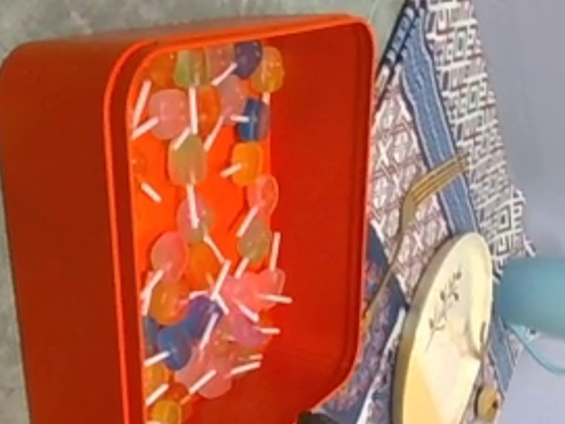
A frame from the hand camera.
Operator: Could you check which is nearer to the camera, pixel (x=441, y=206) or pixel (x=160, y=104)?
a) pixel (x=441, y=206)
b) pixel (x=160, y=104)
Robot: b) pixel (x=160, y=104)
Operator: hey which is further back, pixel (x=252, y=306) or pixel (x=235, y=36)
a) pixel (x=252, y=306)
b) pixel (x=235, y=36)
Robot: a) pixel (x=252, y=306)
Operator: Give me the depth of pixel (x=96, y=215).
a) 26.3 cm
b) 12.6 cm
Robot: a) 26.3 cm
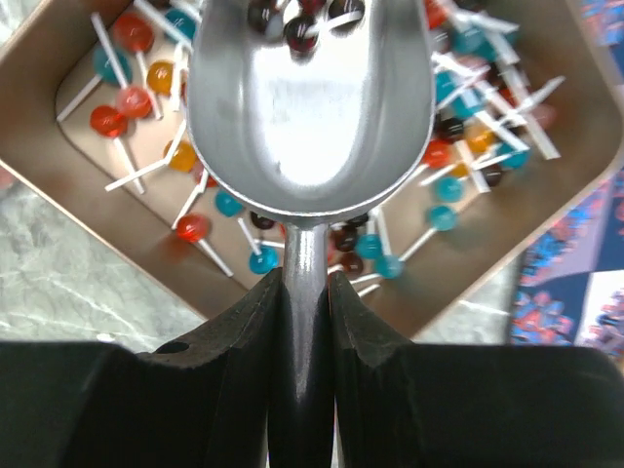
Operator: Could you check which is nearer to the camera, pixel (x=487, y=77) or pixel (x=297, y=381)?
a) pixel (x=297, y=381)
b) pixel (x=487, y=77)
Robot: a) pixel (x=297, y=381)
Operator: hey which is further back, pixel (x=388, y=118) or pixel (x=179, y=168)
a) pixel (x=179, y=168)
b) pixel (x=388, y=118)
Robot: a) pixel (x=179, y=168)
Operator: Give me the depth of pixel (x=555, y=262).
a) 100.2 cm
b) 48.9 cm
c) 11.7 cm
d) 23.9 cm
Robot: d) 23.9 cm
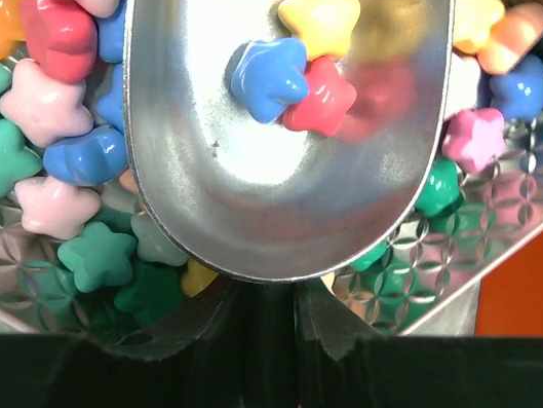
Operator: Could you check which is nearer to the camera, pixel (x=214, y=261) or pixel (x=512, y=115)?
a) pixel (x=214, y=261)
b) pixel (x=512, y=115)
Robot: a) pixel (x=214, y=261)
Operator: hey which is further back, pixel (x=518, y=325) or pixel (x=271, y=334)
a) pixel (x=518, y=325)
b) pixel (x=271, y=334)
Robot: a) pixel (x=518, y=325)
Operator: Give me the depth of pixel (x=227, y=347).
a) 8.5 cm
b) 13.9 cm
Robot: a) 8.5 cm
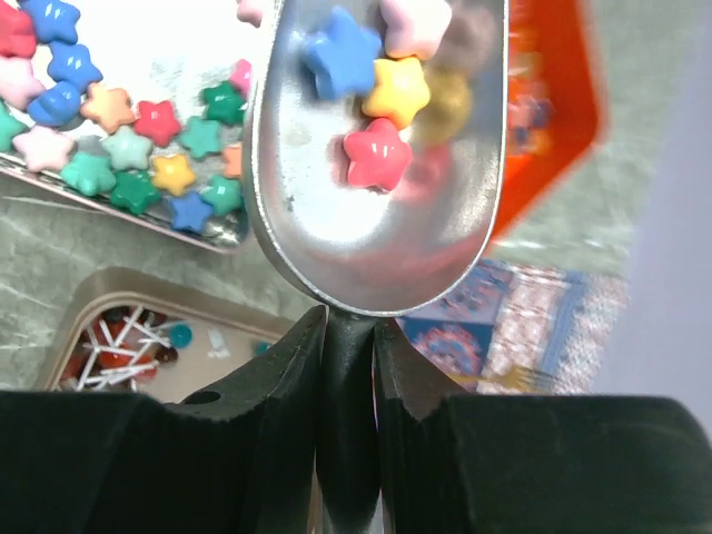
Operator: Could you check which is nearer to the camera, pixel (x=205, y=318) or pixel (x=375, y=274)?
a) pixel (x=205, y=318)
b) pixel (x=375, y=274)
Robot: b) pixel (x=375, y=274)
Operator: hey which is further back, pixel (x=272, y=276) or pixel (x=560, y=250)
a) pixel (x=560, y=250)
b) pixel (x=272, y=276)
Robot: a) pixel (x=560, y=250)
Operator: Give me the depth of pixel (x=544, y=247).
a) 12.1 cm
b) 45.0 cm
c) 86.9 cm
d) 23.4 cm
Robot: b) 45.0 cm
